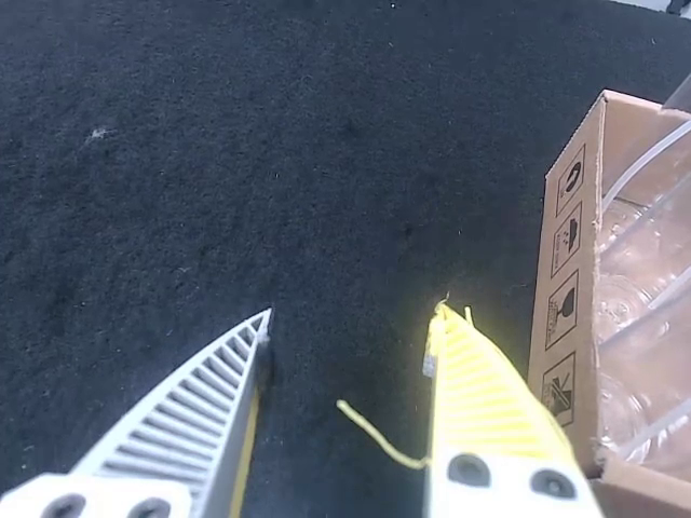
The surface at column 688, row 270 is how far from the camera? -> Around 0.195 metres.
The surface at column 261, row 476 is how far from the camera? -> Around 0.161 metres.
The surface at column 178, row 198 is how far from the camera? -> Around 0.214 metres.
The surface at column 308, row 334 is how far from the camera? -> Around 0.188 metres.
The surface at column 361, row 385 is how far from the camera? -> Around 0.180 metres.
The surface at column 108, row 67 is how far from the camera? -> Around 0.251 metres.
